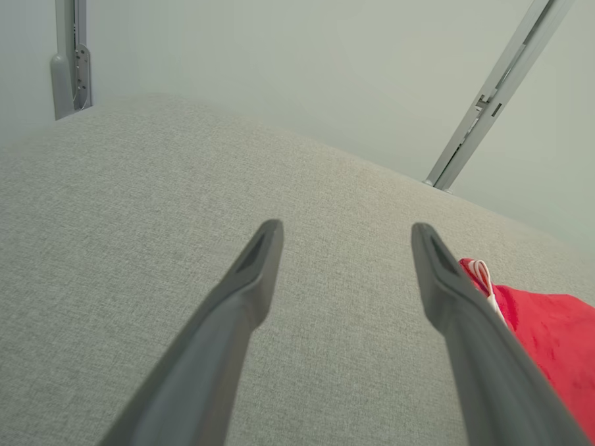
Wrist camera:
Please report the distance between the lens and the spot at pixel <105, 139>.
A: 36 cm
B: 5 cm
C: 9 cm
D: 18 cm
A
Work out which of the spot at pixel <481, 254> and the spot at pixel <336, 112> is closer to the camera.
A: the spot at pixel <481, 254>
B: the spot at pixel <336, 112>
A
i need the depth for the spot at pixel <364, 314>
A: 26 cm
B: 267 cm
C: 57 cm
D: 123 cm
A
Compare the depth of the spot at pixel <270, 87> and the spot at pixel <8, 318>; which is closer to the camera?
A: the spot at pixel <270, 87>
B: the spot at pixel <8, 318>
B
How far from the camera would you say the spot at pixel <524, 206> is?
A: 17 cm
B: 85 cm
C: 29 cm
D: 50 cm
B
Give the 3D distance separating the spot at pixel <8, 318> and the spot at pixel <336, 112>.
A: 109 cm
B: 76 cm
B
